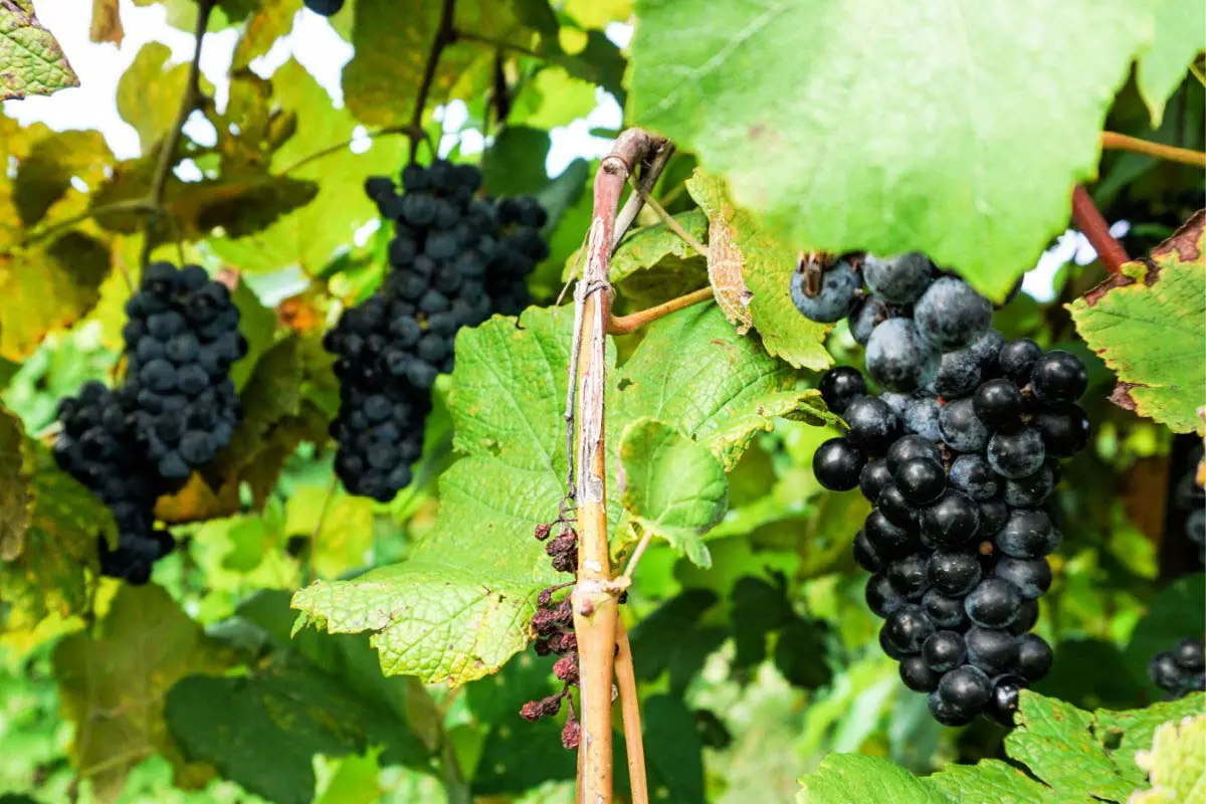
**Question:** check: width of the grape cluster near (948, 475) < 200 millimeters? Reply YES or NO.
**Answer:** YES.

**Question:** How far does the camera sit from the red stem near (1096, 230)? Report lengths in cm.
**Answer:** Its depth is about 46.3 centimeters.

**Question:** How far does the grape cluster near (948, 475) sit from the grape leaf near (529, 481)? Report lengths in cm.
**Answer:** They're about 12.2 centimeters apart.

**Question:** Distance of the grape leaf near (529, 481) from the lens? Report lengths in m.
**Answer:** Its depth is about 0.488 meters.

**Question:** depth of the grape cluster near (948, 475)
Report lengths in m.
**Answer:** It's 0.456 meters away.

